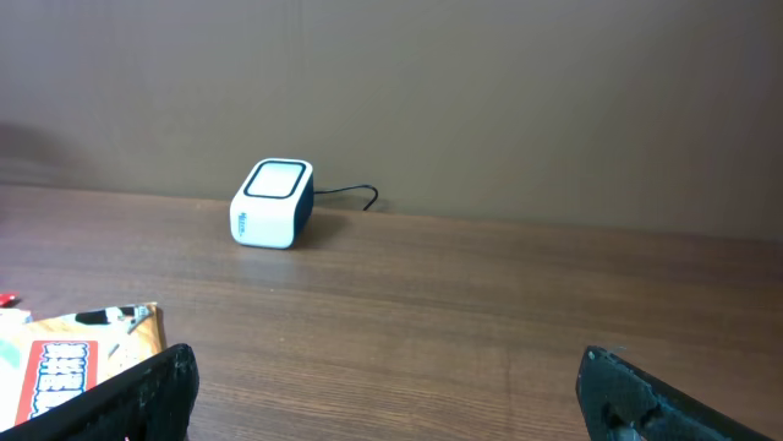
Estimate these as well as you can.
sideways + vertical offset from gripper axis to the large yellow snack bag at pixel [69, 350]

Left 247 mm / down 147 mm.

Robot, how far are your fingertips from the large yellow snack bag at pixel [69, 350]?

328 mm.

